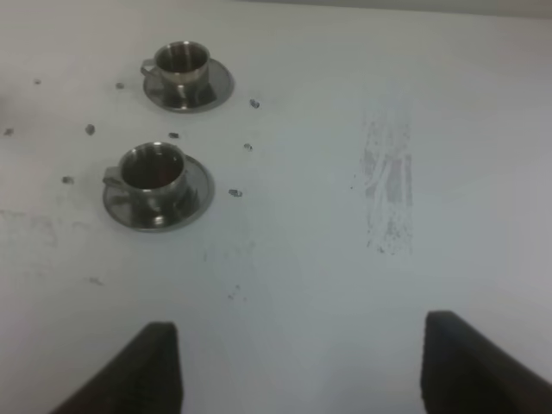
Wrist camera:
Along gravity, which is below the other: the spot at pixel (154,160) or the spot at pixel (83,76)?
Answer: the spot at pixel (83,76)
